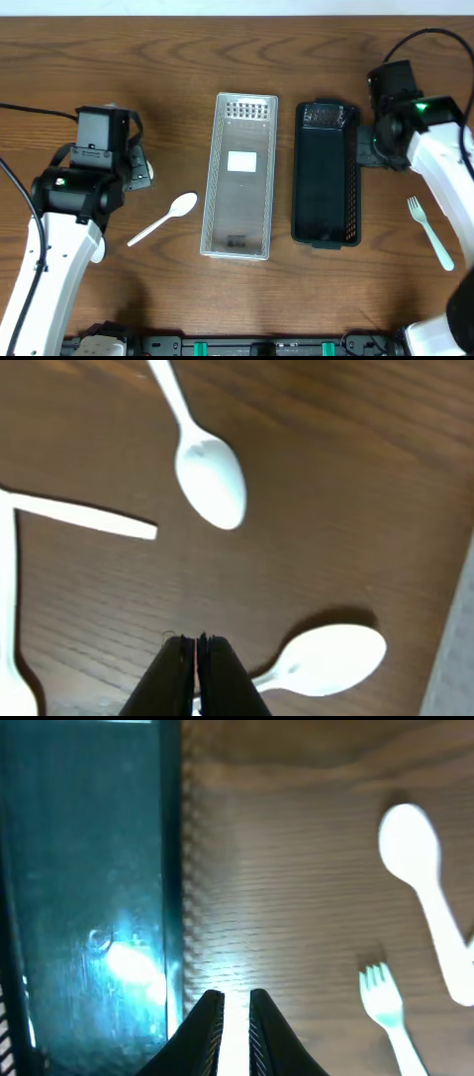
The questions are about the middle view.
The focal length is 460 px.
The nearby spoon @ (323, 660): how long?
A: 61 mm
B: 105 mm
A

In this picture, how far from the camera is the nearby spoon @ (323, 660)?
A: 890 mm
B: 487 mm
C: 1628 mm
D: 266 mm
D

